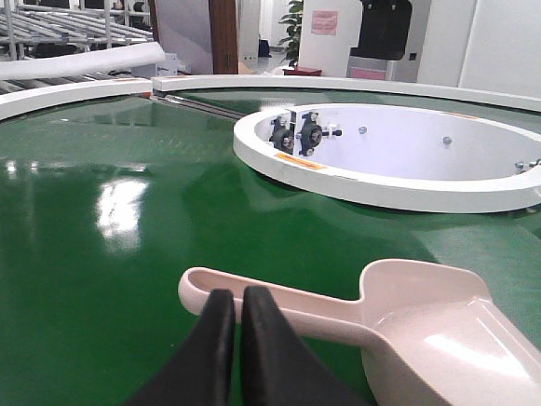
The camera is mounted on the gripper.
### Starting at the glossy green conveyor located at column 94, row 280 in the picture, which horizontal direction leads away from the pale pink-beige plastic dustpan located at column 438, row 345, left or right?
left

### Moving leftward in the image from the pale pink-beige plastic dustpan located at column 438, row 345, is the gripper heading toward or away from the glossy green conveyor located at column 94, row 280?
toward

